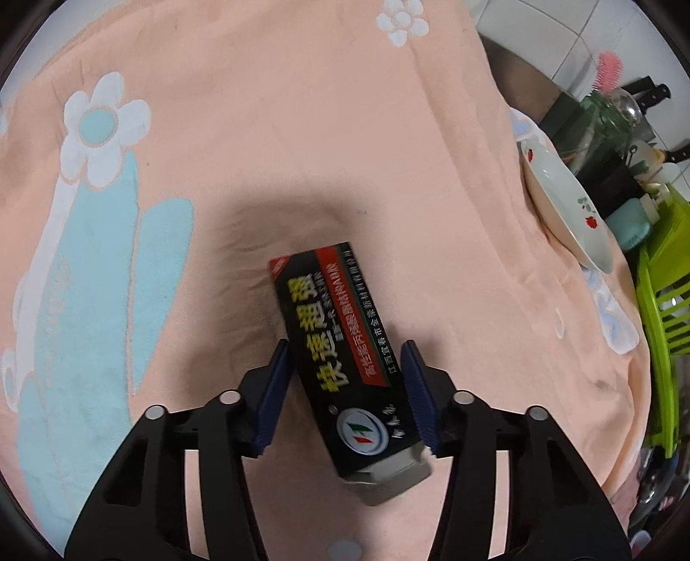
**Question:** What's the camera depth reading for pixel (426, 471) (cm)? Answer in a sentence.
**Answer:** Its depth is about 9.8 cm.

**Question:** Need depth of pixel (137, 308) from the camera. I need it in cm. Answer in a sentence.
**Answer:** The camera is 11.5 cm from pixel (137, 308).

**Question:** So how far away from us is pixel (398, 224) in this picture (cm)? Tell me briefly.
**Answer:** About 15.9 cm.

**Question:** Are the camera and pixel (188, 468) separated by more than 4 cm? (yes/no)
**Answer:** Yes.

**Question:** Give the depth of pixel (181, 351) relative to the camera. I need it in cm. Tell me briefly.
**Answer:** 11.3 cm, roughly.

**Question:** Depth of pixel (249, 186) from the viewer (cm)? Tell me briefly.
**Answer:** 15.4 cm.

